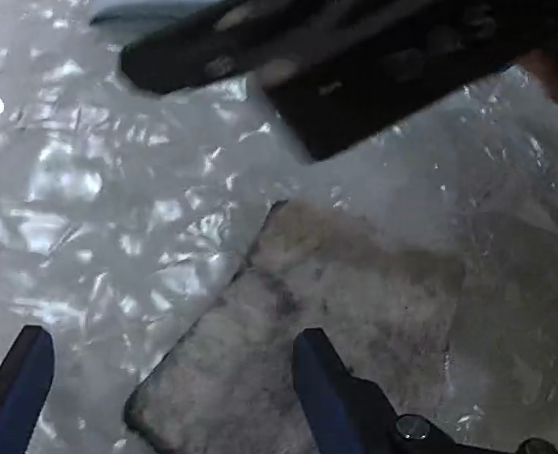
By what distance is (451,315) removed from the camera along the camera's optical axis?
14.6 centimetres

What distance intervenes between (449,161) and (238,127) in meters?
0.093

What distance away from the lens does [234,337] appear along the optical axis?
0.402ft

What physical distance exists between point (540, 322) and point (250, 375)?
12.9 centimetres

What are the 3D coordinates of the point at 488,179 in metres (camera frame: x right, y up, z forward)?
(0.096, 0.020, 0.196)

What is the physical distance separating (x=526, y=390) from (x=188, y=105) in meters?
0.168

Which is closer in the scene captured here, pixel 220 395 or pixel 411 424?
pixel 411 424

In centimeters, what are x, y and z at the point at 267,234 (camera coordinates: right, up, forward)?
(-0.3, -0.2, 14.2)

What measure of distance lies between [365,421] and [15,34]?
0.183 m

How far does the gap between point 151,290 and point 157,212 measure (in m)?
0.025

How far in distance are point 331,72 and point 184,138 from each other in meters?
0.095

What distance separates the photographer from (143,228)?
0.452ft

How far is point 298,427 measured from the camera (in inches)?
4.57

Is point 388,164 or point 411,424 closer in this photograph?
point 411,424

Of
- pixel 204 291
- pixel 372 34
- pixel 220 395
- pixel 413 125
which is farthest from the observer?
pixel 413 125

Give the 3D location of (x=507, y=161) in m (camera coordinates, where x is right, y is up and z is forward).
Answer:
(0.112, 0.029, 0.206)

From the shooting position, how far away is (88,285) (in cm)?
12.5

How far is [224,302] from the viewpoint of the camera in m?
0.128

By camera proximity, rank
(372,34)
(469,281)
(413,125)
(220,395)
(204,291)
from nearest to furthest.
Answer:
(372,34) < (220,395) < (204,291) < (469,281) < (413,125)

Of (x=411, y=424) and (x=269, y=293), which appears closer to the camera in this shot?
(x=411, y=424)

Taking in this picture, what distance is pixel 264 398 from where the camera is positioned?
11.7 cm

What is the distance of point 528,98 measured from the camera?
0.240 metres

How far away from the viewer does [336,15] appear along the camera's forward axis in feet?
0.238
